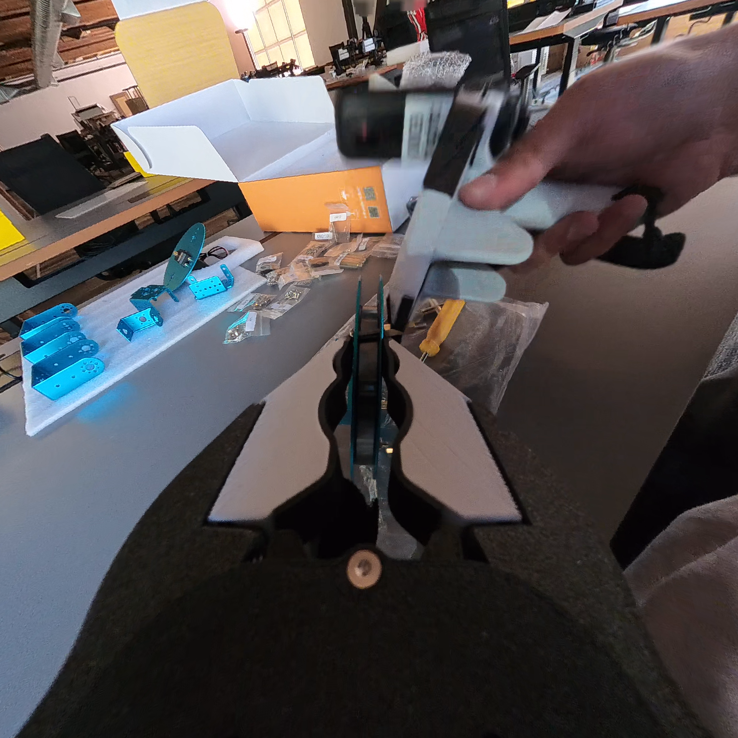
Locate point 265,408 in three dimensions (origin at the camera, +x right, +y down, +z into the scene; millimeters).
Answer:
(-31, 12, 92)

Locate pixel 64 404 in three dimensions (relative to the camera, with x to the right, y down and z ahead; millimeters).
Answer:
(-342, 39, 348)

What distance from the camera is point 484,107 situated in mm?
147

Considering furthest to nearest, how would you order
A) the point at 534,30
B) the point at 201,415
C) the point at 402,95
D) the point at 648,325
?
the point at 534,30, the point at 201,415, the point at 648,325, the point at 402,95

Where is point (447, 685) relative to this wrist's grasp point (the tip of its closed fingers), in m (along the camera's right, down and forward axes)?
(0.010, 0.055, -0.113)

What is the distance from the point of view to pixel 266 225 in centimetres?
56.7

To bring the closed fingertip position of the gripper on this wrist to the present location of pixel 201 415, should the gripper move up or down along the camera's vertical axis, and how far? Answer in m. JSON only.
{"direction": "down", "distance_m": 0.058}

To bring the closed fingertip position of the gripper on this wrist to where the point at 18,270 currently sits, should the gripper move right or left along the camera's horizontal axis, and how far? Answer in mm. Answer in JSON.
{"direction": "left", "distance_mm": 1021}

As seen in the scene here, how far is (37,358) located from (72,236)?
0.813m

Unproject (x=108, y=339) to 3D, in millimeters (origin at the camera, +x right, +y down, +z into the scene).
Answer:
(-360, -41, 427)

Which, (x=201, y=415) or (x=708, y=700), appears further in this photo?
(x=201, y=415)

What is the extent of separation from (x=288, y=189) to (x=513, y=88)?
14.52 inches

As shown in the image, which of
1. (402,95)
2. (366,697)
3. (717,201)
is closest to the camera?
(366,697)

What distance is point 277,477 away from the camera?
71 mm

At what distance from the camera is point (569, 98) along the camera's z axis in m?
0.149

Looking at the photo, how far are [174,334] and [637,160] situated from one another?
0.458 meters

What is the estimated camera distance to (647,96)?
0.468 ft

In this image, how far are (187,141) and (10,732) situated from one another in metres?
0.686

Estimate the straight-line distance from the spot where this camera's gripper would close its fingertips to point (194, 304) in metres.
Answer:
0.384

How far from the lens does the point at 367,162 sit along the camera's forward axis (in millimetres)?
524

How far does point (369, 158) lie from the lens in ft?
0.741

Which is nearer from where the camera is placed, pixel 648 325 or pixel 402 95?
pixel 402 95

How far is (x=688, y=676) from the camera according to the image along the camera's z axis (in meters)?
0.123

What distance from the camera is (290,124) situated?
0.734m

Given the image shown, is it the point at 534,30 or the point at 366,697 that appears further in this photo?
the point at 534,30

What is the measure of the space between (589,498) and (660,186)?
17.3cm

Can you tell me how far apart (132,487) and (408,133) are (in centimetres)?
34.1
